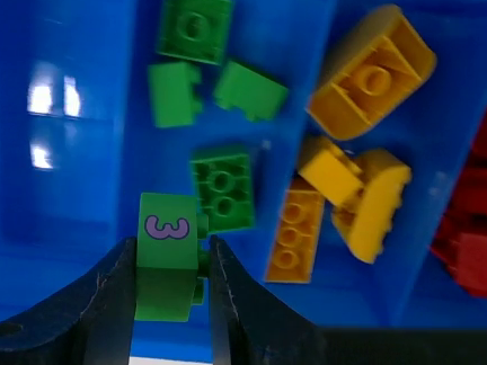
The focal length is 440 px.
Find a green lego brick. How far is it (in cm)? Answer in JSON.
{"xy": [195, 19], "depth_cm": 21.9}
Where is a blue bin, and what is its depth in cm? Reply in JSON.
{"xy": [17, 30], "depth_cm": 23.9}
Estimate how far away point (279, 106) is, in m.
0.227
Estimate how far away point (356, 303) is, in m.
0.276
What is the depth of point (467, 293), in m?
0.288
